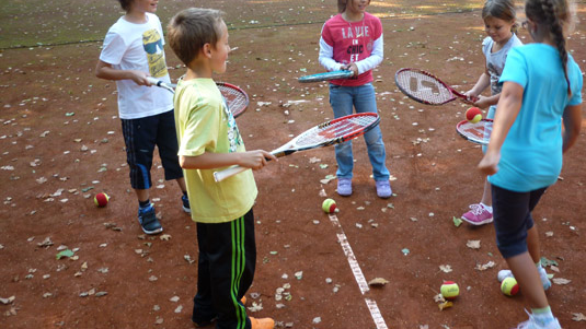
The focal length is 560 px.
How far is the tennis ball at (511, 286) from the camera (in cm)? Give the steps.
Opposite edges: (509, 276), (509, 297)
Real size: about 13.3 cm
Size in the image = 297 - 276 = 21 px
Distance = focal length * real size / size in the image = 560 * 13.3 / 21 = 354.7 cm
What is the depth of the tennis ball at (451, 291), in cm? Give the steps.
Opposite edges: (439, 290), (459, 290)
Real size: about 13.1 cm
Size in the image = 459 - 439 = 20 px
Distance = focal length * real size / size in the image = 560 * 13.1 / 20 = 366.8 cm
